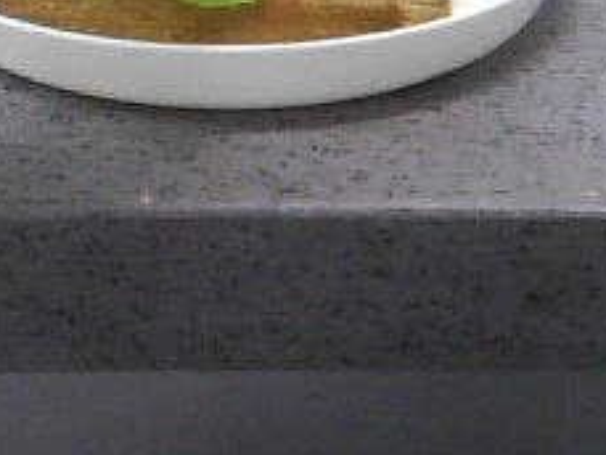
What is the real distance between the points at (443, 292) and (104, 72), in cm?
8.5
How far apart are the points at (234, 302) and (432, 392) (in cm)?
6.3
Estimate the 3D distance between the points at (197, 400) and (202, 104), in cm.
7.2
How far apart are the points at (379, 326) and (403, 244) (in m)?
0.020
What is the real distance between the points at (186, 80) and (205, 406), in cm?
7.9
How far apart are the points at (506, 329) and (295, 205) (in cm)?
5.2
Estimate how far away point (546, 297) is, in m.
0.266
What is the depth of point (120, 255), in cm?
26.3
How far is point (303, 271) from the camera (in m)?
0.264
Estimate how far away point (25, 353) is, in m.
0.272
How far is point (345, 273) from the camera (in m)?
0.263
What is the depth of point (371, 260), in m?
0.263
